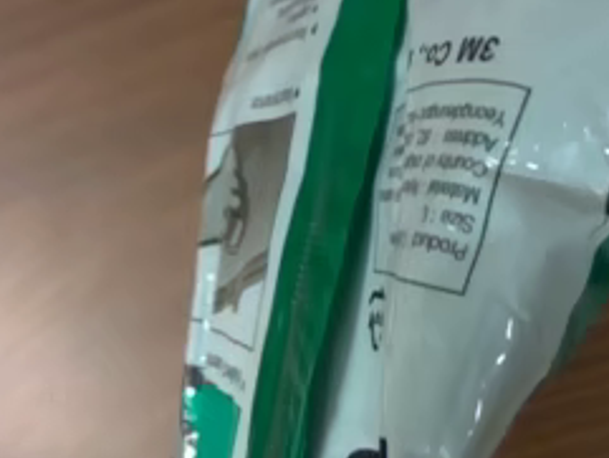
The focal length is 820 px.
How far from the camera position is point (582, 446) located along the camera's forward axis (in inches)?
8.54

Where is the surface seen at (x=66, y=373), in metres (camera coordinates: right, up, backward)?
(-0.072, -0.045, -0.270)

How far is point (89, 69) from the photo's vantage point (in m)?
0.272

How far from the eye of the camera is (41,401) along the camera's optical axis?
0.272 meters

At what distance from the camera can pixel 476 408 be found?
0.078 metres

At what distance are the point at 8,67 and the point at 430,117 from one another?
0.227 meters

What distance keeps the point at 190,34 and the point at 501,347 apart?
204 millimetres

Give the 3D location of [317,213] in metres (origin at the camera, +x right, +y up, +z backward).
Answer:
(0.002, 0.002, -0.125)

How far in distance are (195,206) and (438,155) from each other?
0.178 metres

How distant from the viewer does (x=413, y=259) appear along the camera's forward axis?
8.4cm

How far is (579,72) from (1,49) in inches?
9.66

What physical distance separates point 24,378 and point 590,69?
0.237m

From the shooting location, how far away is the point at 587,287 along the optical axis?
7.7cm

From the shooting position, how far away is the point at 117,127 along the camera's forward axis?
10.55 inches

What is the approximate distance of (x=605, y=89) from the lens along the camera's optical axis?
0.252 ft

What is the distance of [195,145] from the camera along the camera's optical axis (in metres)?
0.259

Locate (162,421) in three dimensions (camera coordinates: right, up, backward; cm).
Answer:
(-4.1, -5.8, -25.8)
